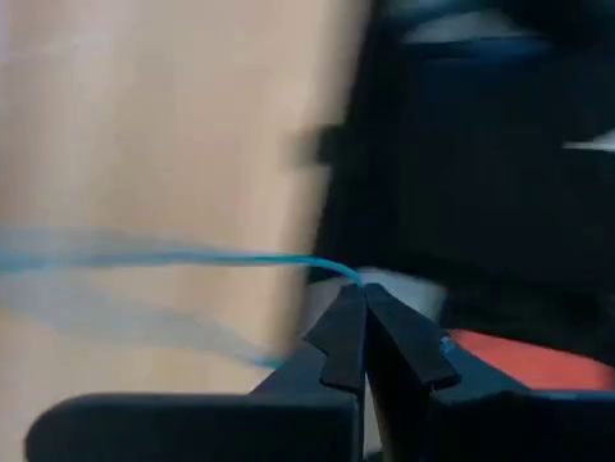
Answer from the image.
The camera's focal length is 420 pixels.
camera-to-point (364, 298) distance - 9.3 cm
d(point (182, 379), point (326, 340)) - 21.0 cm
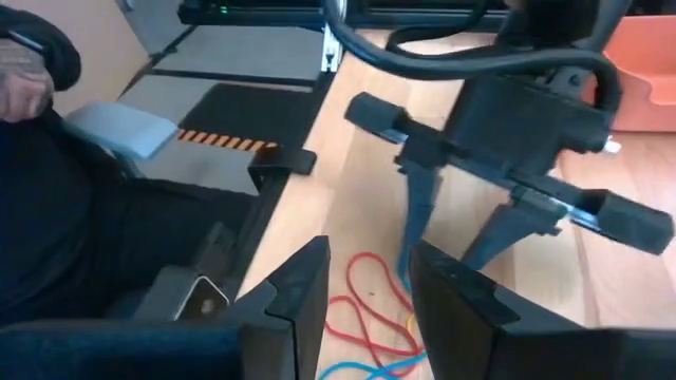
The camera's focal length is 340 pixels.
camera-to-point (269, 221) distance - 27.8 cm
d(point (213, 67), point (213, 30)) - 52.2 cm
